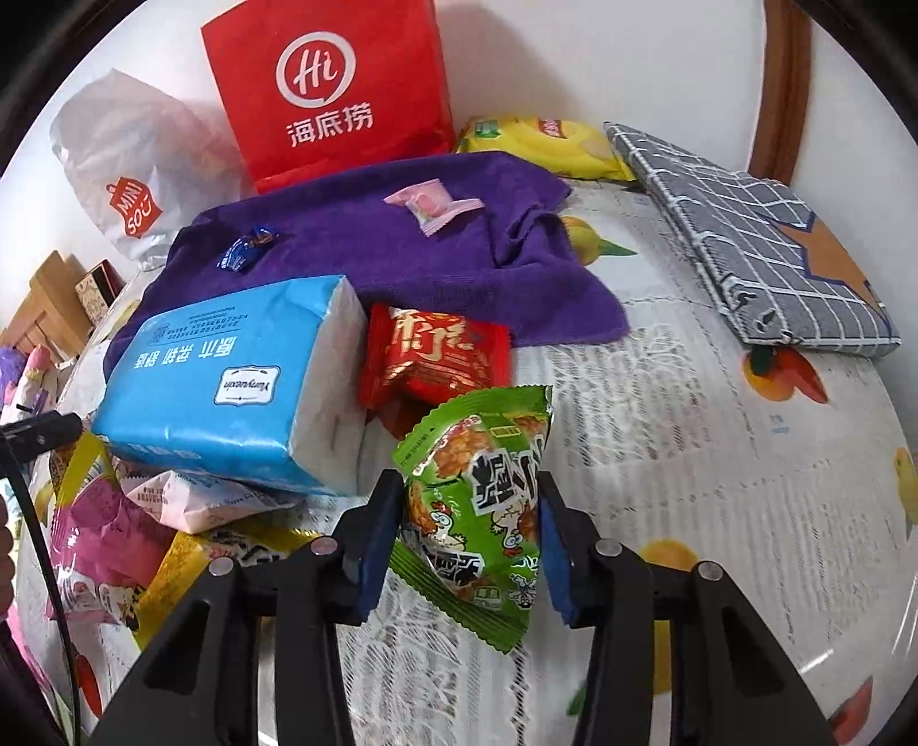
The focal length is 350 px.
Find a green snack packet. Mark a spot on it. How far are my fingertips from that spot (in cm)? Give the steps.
Where the fingertips would meet: pixel (469, 487), depth ≈ 12.9 cm
Green snack packet: pixel (466, 550), depth ≈ 9.3 cm
Forward = object depth - fingertip depth = 9.3 - 12.9 = -3.6 cm
Right of the fingertips ≈ -0.1 cm
Down from the fingertips ≈ 0.9 cm
Distance = √(forward² + right² + down²) = √((-3.6)² + (-0.1)² + 0.9²) = 3.7 cm
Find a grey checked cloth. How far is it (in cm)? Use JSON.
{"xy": [753, 268], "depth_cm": 17.2}
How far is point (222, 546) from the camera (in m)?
0.099
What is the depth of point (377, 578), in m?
0.074
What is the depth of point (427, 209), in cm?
23.9
